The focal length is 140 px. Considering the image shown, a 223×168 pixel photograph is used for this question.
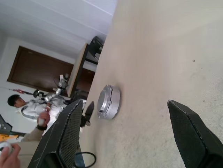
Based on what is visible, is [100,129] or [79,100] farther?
[100,129]

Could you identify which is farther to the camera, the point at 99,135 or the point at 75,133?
the point at 99,135

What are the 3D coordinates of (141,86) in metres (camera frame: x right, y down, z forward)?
(0.070, 0.006, 0.310)

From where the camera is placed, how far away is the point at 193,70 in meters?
0.20

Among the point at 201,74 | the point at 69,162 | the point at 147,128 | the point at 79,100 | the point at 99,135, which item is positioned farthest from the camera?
the point at 99,135

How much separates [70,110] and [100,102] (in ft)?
1.06

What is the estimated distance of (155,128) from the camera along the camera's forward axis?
233mm

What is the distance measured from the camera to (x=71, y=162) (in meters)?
0.07

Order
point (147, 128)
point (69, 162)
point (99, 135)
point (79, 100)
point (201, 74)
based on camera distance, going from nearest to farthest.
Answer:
point (69, 162) → point (79, 100) → point (201, 74) → point (147, 128) → point (99, 135)

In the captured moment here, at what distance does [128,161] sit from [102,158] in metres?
0.13

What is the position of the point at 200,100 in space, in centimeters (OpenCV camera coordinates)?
(11.8, 2.2, 17.8)

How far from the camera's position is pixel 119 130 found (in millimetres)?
343

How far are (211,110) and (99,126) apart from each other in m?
0.36

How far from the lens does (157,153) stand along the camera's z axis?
213mm

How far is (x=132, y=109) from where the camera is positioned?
0.32 metres

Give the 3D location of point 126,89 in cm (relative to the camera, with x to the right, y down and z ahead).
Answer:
(4.4, 1.4, 37.4)

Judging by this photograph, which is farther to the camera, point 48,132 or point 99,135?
point 99,135

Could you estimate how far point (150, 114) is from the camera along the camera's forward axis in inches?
9.99

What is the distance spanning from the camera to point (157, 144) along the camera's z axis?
219 millimetres

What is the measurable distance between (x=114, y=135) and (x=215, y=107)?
0.25 meters

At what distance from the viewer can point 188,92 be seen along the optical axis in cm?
19.6

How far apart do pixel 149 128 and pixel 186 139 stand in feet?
0.57

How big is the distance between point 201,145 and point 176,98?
159mm
